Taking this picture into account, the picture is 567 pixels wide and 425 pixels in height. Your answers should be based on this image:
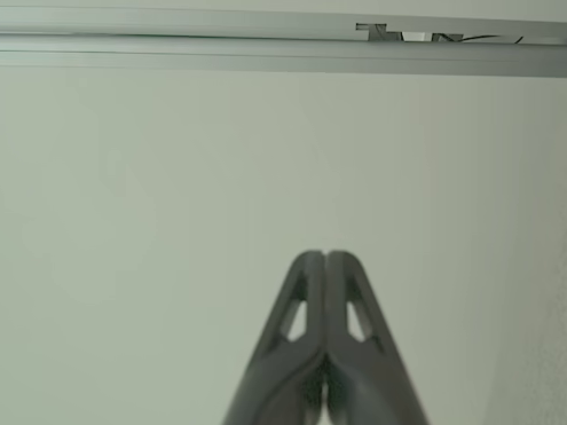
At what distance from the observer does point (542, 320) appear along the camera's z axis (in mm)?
376

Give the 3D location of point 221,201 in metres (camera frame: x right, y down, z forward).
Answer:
(-0.085, -0.017, 0.793)

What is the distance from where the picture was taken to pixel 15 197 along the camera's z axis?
83.1 centimetres

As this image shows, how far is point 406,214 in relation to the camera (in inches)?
30.36

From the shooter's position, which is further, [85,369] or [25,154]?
[85,369]

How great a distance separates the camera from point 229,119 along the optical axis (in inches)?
28.46

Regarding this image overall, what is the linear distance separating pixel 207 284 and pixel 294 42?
1.305 feet

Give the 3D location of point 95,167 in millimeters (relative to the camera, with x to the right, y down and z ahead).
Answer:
(-252, -61, 786)

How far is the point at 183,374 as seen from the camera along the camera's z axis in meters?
1.006

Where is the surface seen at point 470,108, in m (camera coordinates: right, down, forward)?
(0.227, -0.128, 0.675)

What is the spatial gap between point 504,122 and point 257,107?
0.306 metres

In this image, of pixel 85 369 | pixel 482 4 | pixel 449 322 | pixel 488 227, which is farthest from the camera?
pixel 85 369

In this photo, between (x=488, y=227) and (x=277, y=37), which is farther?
(x=488, y=227)

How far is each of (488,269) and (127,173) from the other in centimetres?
53.0

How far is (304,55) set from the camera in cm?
67.0

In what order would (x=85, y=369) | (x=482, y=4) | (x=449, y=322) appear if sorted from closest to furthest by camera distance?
(x=482, y=4)
(x=449, y=322)
(x=85, y=369)

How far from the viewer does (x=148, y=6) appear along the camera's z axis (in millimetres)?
664

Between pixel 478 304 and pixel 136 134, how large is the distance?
0.553 meters

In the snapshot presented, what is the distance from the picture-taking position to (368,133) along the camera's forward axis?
71.0 centimetres

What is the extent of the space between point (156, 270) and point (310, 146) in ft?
1.061

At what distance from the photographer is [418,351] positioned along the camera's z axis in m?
0.911

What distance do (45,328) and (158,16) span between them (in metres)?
0.577
